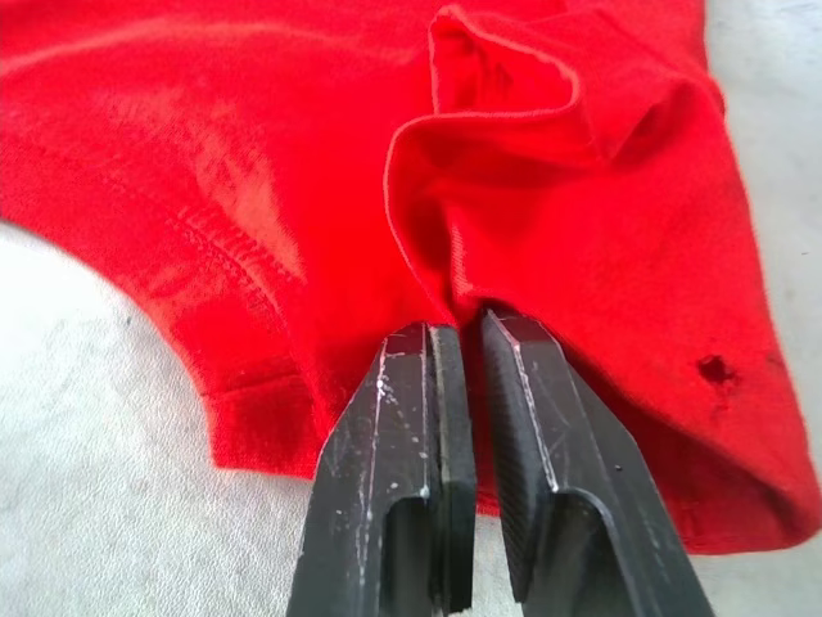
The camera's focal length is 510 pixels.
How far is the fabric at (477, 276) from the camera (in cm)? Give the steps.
True span ≈ 13.8 cm
Endpoints: (105, 276), (760, 276)
Span in pixels = 760 − 105 = 655 px
Distance from the camera = focal length × true span ÷ span in pixels = 510 × 13.8 ÷ 655 = 10.7 cm
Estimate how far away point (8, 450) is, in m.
0.092
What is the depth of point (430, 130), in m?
0.106
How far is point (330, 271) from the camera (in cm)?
9.7
